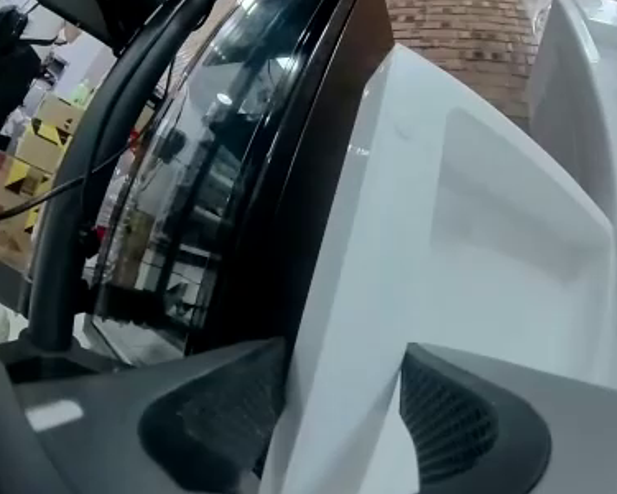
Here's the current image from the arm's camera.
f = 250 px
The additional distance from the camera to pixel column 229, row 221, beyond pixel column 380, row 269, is 20.3 cm.
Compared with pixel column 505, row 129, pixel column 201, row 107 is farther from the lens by 29.6 cm.
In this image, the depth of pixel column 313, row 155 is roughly 35.4 cm.
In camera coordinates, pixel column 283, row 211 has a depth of 32.3 cm.
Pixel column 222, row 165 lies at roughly 32.1 cm from the camera.
